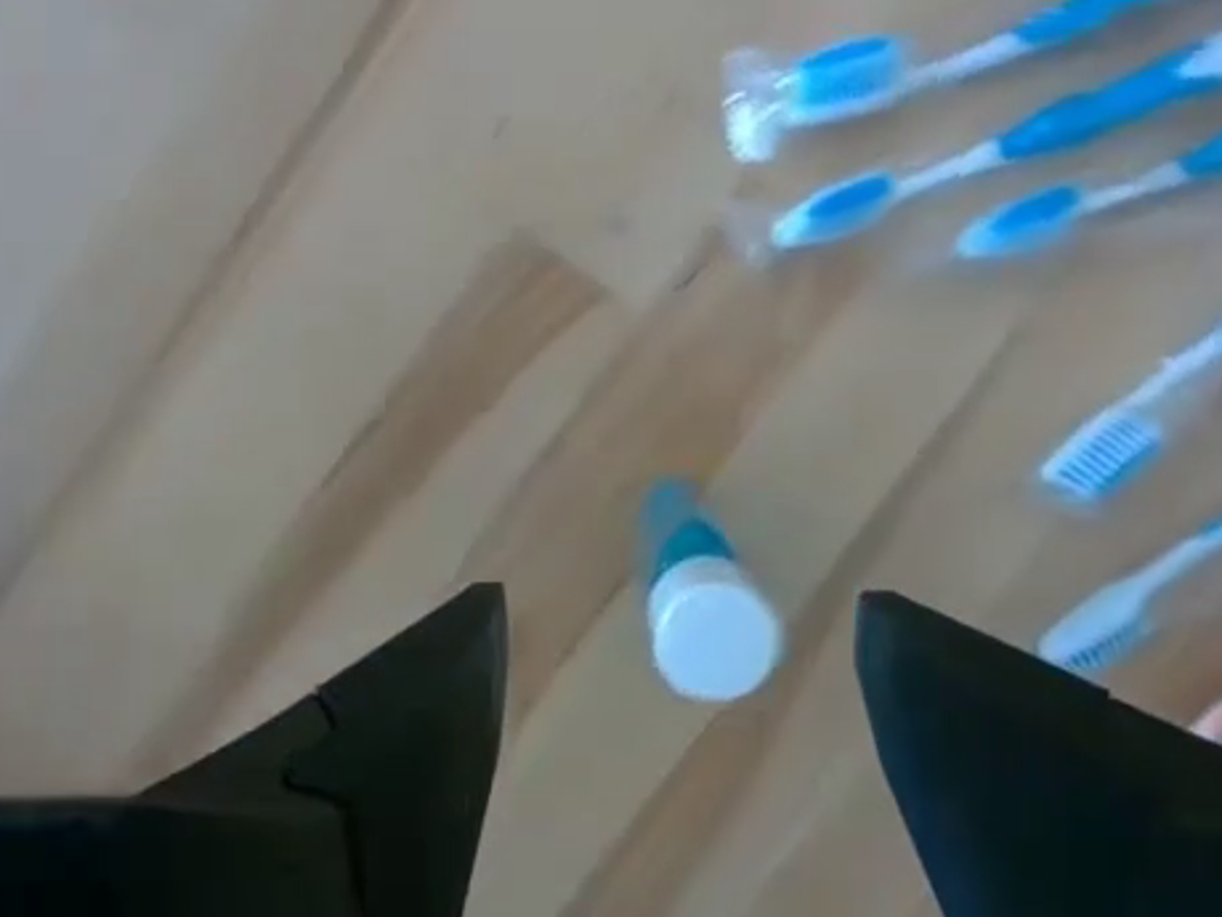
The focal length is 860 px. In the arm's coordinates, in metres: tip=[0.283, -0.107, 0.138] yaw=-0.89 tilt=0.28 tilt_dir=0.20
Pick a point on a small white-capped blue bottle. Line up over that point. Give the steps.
Small white-capped blue bottle: pixel (697, 604)
Going straight down, the gripper lands at: (584, 496)
Error right in the picture ≈ 0.010 m
Error up in the picture ≈ -0.007 m
Picture right, in the arm's axes = (cos(yaw), sin(yaw)) = (cos(-0.89), sin(-0.89)) = (0.629, -0.777)
Picture up, in the arm's axes = (-sin(yaw), cos(yaw)) = (0.777, 0.629)
Move = error right × picture right + error up × picture up = 0.010 × (0.629, -0.777) + (-0.007) × (0.777, 0.629) = (0.001, -0.012) m
Target = tip + move = (0.283, -0.107) + (0.001, -0.012) = (0.284, -0.119) m
Length of the move = √(0.001² + (-0.012)²) = 0.012 m
Lined up before the move (within 0.02 m)? 0.012 < 0.02, so yes
